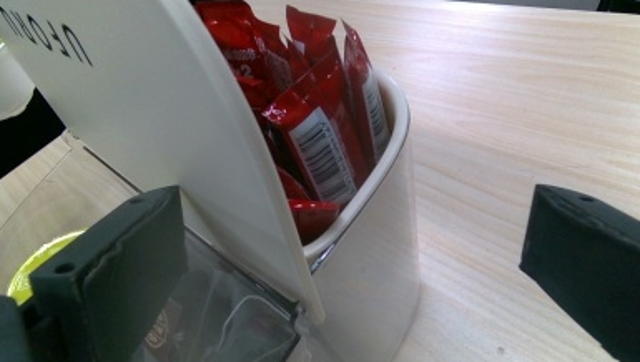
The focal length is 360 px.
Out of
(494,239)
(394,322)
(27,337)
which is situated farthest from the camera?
(494,239)

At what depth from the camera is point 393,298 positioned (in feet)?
0.501

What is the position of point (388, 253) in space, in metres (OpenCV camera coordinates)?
(0.024, 0.025, 0.125)

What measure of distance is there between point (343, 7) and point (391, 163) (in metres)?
0.429

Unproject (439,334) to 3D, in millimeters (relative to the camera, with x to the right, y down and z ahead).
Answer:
(64, 83, 194)

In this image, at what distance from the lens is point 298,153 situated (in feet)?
0.321

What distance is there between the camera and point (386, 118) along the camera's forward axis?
119 millimetres

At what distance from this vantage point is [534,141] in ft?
0.840

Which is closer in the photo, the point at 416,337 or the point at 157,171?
the point at 157,171

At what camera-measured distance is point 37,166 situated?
0.410 m

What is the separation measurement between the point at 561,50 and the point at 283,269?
340 millimetres

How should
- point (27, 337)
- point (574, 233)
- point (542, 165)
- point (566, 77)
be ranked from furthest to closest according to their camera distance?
1. point (566, 77)
2. point (542, 165)
3. point (574, 233)
4. point (27, 337)

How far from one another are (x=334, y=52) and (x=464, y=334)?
0.541 ft

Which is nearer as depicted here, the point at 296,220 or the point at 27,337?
the point at 27,337

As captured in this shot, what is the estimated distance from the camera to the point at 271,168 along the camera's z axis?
0.200 feet

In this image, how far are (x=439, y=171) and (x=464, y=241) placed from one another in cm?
5.8

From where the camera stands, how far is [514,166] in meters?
0.248

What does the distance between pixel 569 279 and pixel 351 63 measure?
2.92 inches

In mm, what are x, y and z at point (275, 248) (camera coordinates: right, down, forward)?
(-10, 14, 78)

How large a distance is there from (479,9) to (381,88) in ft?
1.123

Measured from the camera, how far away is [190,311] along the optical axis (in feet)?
0.402

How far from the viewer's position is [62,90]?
12.0cm

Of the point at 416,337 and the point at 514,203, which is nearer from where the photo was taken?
the point at 416,337
